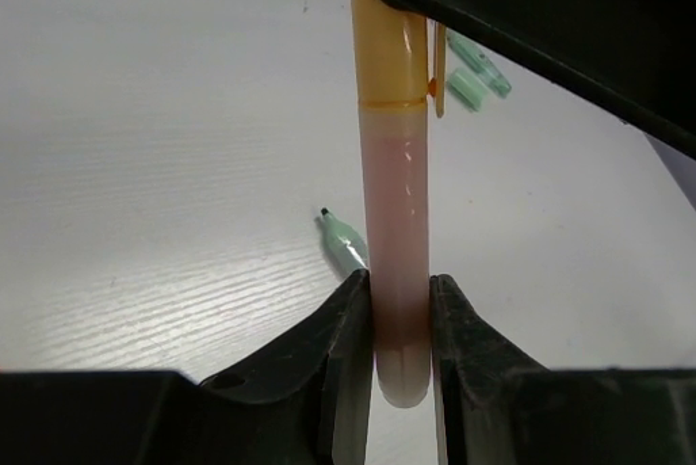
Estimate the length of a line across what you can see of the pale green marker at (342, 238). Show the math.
True span ≈ 2.3 cm
Edges: (327, 249), (355, 231)
Apparent span = √((355 - 327)² + (249 - 231)²) = 33 px
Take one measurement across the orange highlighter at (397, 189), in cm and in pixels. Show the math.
True span ≈ 1.3 cm
Edges: (365, 192), (427, 188)
Apparent span = √((427 - 365)² + (192 - 188)²) = 62 px
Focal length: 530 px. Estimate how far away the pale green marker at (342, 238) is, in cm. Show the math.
Distance = focal length · true span / apparent span = 530 · 2.3 / 33 = 36.9 cm
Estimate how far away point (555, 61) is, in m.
0.094
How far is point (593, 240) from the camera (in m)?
0.530
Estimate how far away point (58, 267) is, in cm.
26.5
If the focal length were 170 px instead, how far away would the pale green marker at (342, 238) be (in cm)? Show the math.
Distance = focal length · true span / apparent span = 170 · 2.3 / 33 = 11.8 cm
